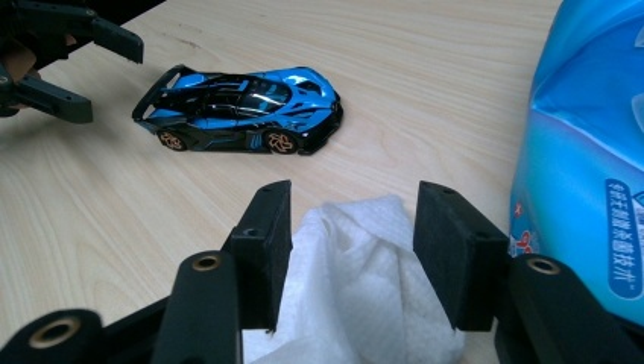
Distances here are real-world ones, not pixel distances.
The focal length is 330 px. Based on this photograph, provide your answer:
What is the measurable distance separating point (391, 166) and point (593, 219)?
111 mm

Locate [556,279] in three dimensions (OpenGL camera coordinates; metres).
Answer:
(0.043, -0.018, -0.060)

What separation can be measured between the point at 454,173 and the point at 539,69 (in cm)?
6.4

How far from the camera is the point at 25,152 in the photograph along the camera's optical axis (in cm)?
30.6

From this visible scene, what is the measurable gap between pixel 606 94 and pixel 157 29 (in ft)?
1.596

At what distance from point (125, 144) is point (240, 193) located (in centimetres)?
13.7

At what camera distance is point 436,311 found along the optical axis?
0.136 m

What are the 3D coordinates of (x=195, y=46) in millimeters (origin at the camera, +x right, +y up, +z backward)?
(-144, 155, -375)

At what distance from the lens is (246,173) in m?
0.221

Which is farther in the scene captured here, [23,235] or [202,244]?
[23,235]

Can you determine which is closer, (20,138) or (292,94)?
(292,94)

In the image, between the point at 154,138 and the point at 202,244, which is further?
the point at 154,138

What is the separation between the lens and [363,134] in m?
0.219

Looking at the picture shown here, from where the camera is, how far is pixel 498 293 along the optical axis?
0.069 metres

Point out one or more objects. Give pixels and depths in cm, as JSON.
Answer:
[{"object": "wipe", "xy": [357, 302], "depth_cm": 14.2}, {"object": "car", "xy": [243, 109], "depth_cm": 22.5}, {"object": "blue wall", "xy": [584, 152], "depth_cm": 11.1}]

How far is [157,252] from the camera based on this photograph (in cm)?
19.5

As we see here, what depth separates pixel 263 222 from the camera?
7.5 cm

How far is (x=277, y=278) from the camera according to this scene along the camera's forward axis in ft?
0.252
